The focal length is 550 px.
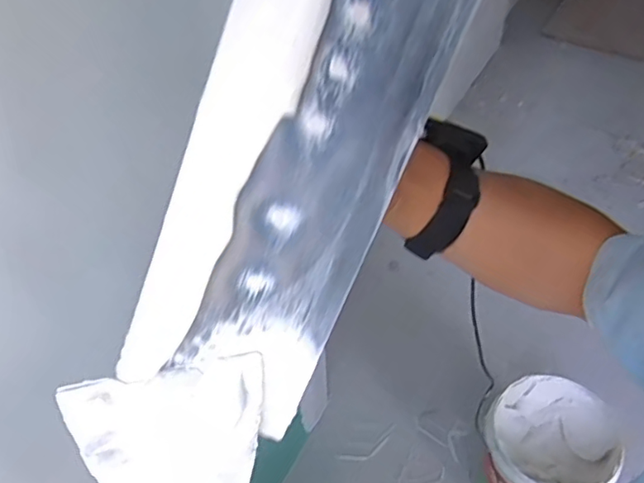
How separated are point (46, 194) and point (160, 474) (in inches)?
14.18

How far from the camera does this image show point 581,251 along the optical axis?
15.69 inches

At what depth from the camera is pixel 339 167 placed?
0.842 feet

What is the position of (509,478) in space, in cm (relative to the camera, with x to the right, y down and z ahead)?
(41.0, 51.9, 114.9)

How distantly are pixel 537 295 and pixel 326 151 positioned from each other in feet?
0.823

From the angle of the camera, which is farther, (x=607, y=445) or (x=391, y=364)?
(x=391, y=364)

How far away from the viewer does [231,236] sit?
259mm

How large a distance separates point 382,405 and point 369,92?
58.39 inches

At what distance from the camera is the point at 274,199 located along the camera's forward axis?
0.845 feet

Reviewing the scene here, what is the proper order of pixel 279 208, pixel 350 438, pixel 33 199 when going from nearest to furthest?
1. pixel 279 208
2. pixel 33 199
3. pixel 350 438

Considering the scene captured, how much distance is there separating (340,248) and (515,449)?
3.867 ft

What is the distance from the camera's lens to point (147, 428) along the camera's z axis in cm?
28.2

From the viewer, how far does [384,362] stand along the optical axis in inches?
64.13

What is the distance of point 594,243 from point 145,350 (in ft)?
1.036

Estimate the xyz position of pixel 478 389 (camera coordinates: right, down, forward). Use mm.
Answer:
(465, 441, 1590)

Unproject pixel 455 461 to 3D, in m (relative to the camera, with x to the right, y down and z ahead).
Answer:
(0.384, 0.634, 1.526)

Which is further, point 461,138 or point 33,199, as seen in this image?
point 33,199

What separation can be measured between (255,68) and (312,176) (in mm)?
52

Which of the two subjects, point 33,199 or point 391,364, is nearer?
point 33,199

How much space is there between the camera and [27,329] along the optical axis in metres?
0.569

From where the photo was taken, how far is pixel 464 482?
1.472m

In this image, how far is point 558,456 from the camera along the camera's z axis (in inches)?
48.92

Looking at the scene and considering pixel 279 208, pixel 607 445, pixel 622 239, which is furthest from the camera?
pixel 607 445
